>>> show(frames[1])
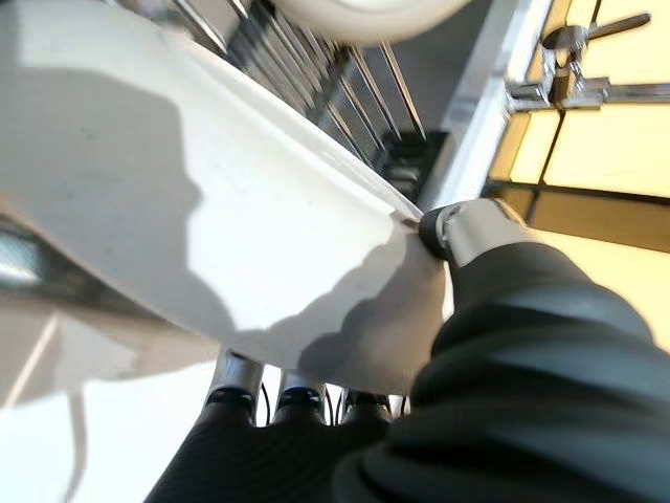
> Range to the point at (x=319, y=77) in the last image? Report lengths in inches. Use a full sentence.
The range from the camera to the point at (x=319, y=77) in the last image is 11.2 inches.
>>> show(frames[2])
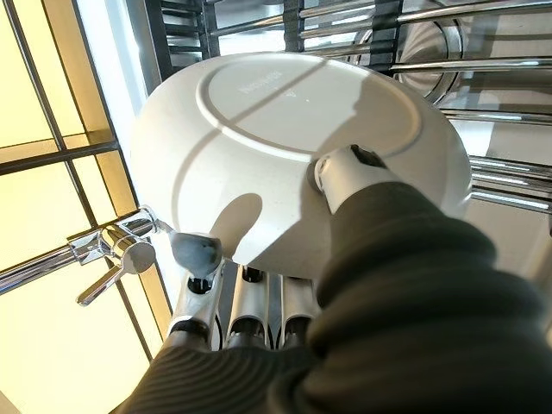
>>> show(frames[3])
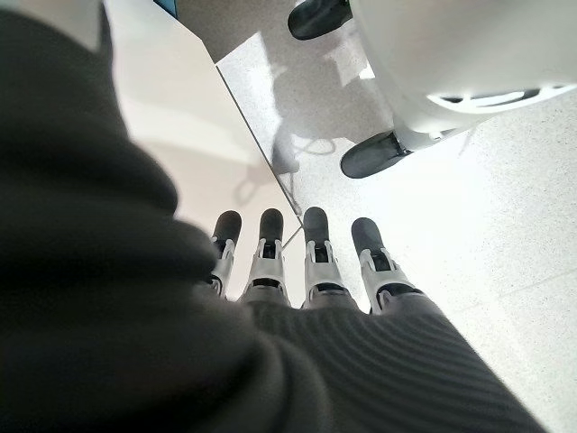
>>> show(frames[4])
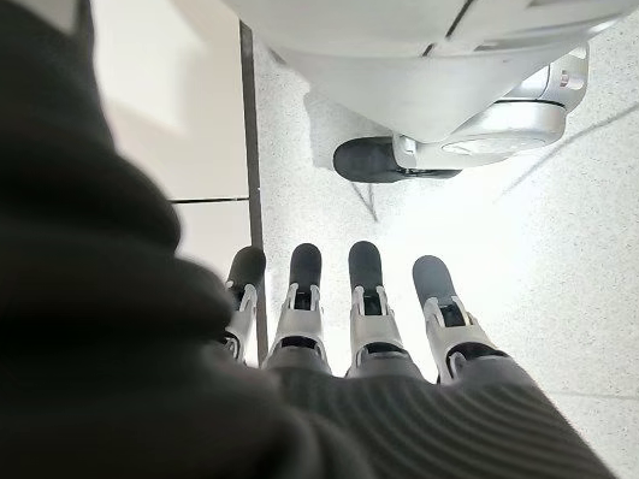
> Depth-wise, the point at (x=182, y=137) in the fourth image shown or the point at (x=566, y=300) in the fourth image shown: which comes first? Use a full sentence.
In the depth comparison of the point at (x=182, y=137) in the fourth image shown and the point at (x=566, y=300) in the fourth image shown, the closer one is the point at (x=182, y=137) in the fourth image shown.
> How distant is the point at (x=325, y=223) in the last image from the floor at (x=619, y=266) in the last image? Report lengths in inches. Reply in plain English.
Straight-line distance, the floor at (x=619, y=266) in the last image to the point at (x=325, y=223) in the last image: 16.1 inches.
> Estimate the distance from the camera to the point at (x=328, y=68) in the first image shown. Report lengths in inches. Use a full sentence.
Seen from the camera, the point at (x=328, y=68) in the first image shown lies at a depth of 11.3 inches.
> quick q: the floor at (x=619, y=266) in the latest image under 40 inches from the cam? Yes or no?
Yes
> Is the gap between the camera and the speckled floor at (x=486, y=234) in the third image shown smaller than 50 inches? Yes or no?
Yes
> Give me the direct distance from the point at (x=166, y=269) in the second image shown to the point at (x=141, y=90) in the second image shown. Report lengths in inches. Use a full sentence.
A string stretched from the point at (x=166, y=269) in the second image shown to the point at (x=141, y=90) in the second image shown would measure 10.6 inches.
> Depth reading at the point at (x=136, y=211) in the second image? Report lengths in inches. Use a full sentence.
The point at (x=136, y=211) in the second image appears at a camera distance of 14.9 inches.
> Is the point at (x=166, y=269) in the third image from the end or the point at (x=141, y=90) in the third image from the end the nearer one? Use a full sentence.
In the depth comparison of the point at (x=166, y=269) in the third image from the end and the point at (x=141, y=90) in the third image from the end, the closer one is the point at (x=141, y=90) in the third image from the end.
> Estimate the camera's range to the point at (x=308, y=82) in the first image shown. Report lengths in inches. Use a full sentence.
The point at (x=308, y=82) in the first image shown sits 10.9 inches from the camera.
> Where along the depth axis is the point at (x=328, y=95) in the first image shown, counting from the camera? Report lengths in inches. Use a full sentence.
The depth of the point at (x=328, y=95) in the first image shown is 11.8 inches.
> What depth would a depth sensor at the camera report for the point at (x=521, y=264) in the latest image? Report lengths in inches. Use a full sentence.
Relative to the camera, the point at (x=521, y=264) in the latest image sits at a depth of 21.1 inches.
